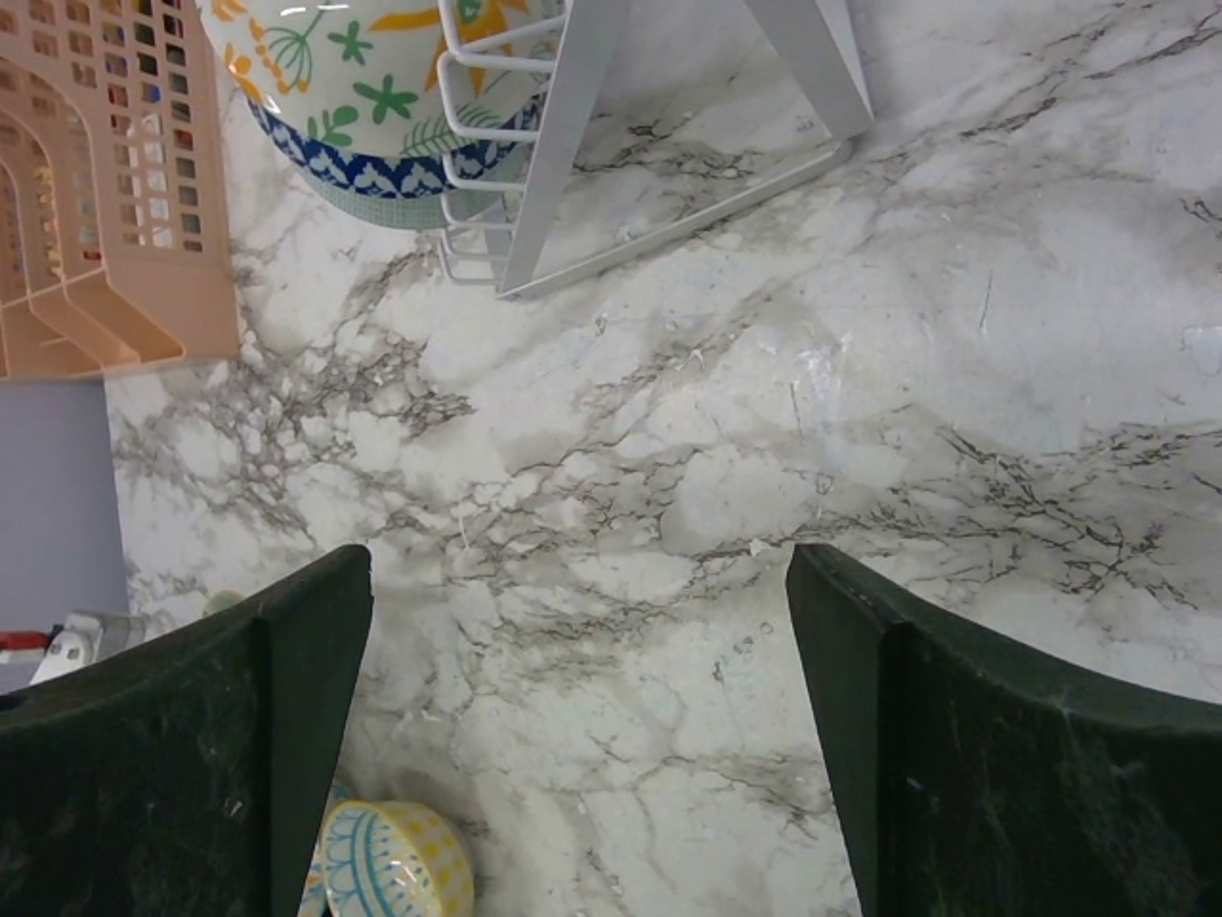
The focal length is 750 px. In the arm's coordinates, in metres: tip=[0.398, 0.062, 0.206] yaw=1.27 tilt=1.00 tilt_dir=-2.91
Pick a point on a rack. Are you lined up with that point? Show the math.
Rack: at (808, 33)
Going straight down, the gripper lands at: (884, 478)
Error right in the image ≈ 0.013 m, ignoring height (the point only appears left of the landing spot because of the viewpoint)
Error up in the image ≈ 0.127 m
Image right, in the arm's axes = (cos(yaw), sin(yaw)) = (cos(1.27), sin(1.27)) = (0.296, 0.955)
Image up, in the arm's axes = (-sin(yaw), cos(yaw)) = (-0.955, 0.296)
Move = error right × image right + error up × image up = 0.013 × (0.296, 0.955) + 0.127 × (-0.955, 0.296) = (-0.117, 0.050) m
New position = tip + move = (0.398, 0.062) + (-0.117, 0.050) = (0.281, 0.112) m
Length of the move = √((-0.117)² + 0.050²) = 0.127 m
Lined up (within 0.02 m)? 0.127 ≥ 0.02, so no
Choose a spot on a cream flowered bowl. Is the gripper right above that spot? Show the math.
Cream flowered bowl: at (346, 71)
Going straight down, the gripper lands at: (884, 478)
Error right in the image ≈ -0.113 m
Error up in the image ≈ 0.132 m
Image right, in the arm's axes = (cos(yaw), sin(yaw)) = (cos(1.27), sin(1.27)) = (0.296, 0.955)
Image up, in the arm's axes = (-sin(yaw), cos(yaw)) = (-0.955, 0.296)
Move = error right × image right + error up × image up = -0.113 × (0.296, 0.955) + 0.132 × (-0.955, 0.296) = (-0.160, -0.069) m
New position = tip + move = (0.398, 0.062) + (-0.160, -0.069) = (0.238, -0.007) m
Length of the move = √((-0.160)² + (-0.069)²) = 0.174 m
Lined up (within 0.02 m)? 0.174 ≥ 0.02, so no
